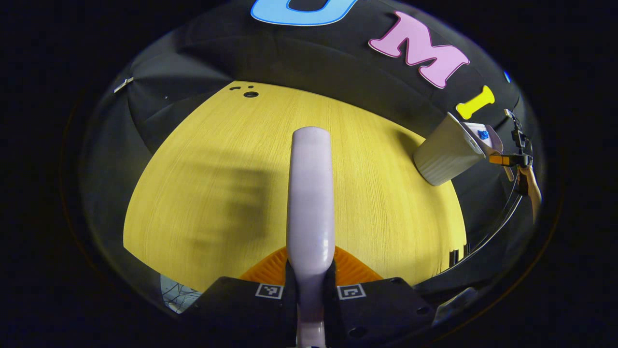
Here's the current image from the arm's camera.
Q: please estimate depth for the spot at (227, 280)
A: 64 millimetres
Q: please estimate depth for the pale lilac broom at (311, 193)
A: 118 millimetres
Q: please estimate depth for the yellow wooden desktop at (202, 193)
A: 234 millimetres
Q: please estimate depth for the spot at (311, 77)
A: 475 millimetres
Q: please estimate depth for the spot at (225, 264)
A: 180 millimetres
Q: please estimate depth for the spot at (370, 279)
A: 77 millimetres
